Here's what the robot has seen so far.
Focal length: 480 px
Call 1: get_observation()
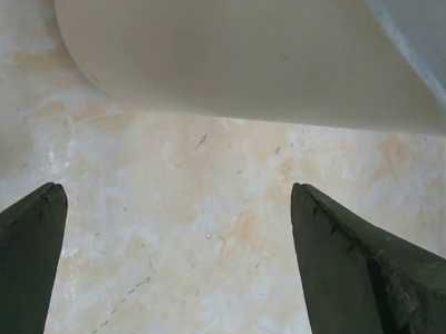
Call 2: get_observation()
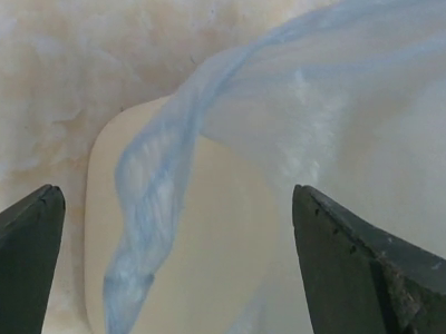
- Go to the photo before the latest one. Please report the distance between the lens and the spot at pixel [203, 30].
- Approx. 13.9 centimeters.
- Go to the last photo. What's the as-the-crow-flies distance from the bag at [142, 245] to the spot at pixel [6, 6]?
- Approx. 19.2 centimeters.
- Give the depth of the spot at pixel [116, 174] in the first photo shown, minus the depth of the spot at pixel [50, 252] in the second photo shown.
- 9.5 centimeters.
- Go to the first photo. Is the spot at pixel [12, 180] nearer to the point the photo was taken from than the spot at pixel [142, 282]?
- Yes.
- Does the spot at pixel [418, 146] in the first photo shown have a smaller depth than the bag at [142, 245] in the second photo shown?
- No.
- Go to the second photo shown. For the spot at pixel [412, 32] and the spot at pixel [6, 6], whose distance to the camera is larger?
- The spot at pixel [6, 6].
